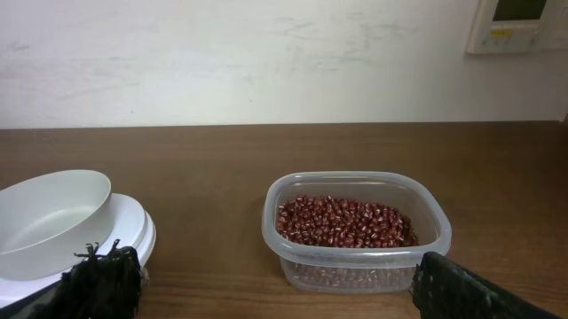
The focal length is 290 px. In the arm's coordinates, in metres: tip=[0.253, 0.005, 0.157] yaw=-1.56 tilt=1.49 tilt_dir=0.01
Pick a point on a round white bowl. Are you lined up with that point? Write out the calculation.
Round white bowl: at (56, 218)
Spot straight below the gripper: below the image
Offset right in the image ≈ -0.250 m
Offset up in the image ≈ 0.171 m
Image right, in the arm's axes = (cos(yaw), sin(yaw)) = (cos(-1.56), sin(-1.56)) = (0.011, -1.000)
Image up, in the arm's axes = (-sin(yaw), cos(yaw)) = (1.000, 0.011)
Move = offset right × image right + offset up × image up = -0.250 × (0.011, -1.000) + 0.171 × (1.000, 0.011) = (0.168, 0.252) m
New position = tip + move = (0.253, 0.005) + (0.168, 0.252) = (0.421, 0.257) m
Length of the move = √(0.168² + 0.252²) = 0.303 m
Lined up (within 0.02 m)? 0.303 ≥ 0.02, so no
